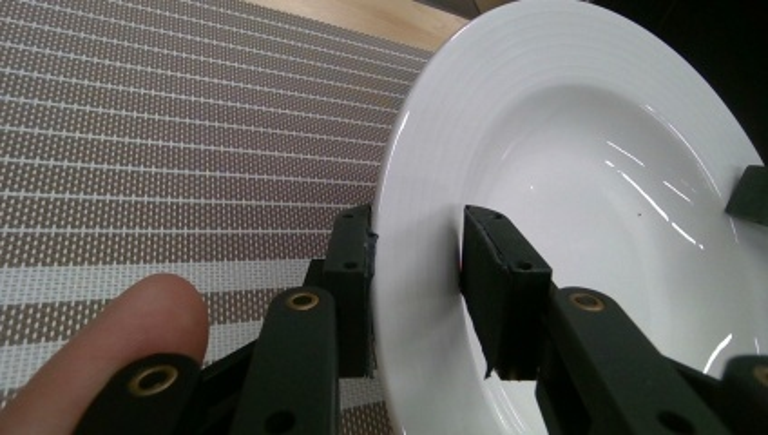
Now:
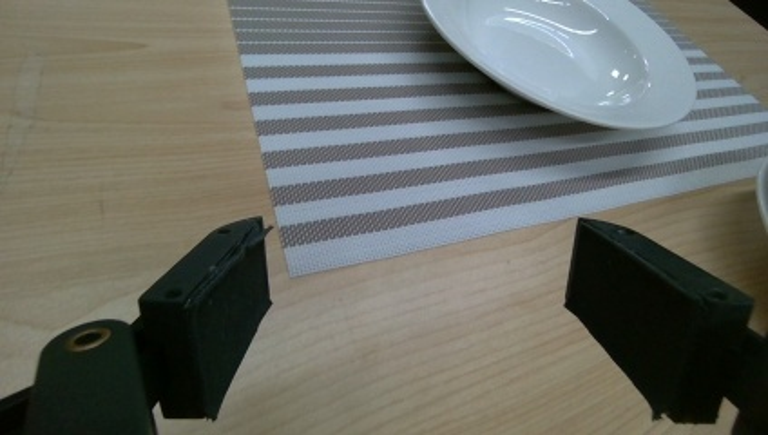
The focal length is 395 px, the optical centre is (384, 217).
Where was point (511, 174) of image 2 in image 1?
out of view
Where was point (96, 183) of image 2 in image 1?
out of view
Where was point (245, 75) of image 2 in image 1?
out of view
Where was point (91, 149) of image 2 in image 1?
out of view
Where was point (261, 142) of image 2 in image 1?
out of view
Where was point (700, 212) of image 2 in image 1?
out of view
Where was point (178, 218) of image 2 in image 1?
out of view
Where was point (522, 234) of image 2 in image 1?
out of view
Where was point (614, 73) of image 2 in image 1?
hidden
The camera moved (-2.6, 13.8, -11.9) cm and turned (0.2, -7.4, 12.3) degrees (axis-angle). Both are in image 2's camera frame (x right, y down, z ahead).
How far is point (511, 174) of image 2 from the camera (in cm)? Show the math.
In image 1: out of view, so can't triangulate
Depth by eye ≈ 23.5 cm
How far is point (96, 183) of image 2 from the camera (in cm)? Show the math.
In image 1: out of view, so can't triangulate
Depth by eye ≈ 17.1 cm
